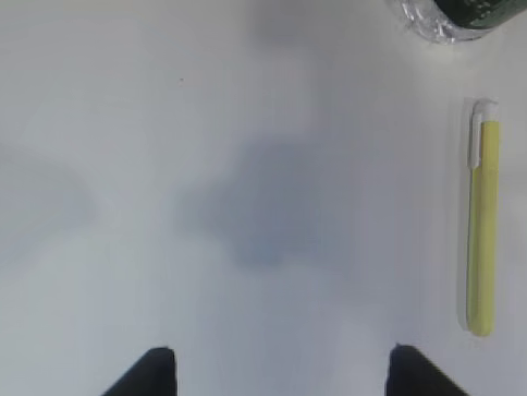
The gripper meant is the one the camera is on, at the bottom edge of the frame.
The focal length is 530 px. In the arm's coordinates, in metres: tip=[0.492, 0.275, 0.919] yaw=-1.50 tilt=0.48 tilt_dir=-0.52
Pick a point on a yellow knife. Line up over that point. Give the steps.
Yellow knife: pixel (481, 218)
Spot straight below the gripper: (195, 316)
Offset right in the picture ≈ 0.156 m
Offset up in the picture ≈ 0.051 m
Picture right, in the arm's axes = (cos(yaw), sin(yaw)) = (cos(-1.50), sin(-1.50)) = (0.071, -0.997)
Picture up, in the arm's axes = (-sin(yaw), cos(yaw)) = (0.997, 0.071)
Move = offset right * picture right + offset up * picture up = 0.156 * (0.071, -0.997) + 0.051 * (0.997, 0.071) = (0.062, -0.152) m
Target = tip + move = (0.492, 0.275) + (0.062, -0.152) = (0.554, 0.123) m
Length of the move = sqrt(0.062^2 + (-0.152)^2) = 0.164 m
Lined up to begin with (within 0.02 m)? 0.164 >= 0.02, so no
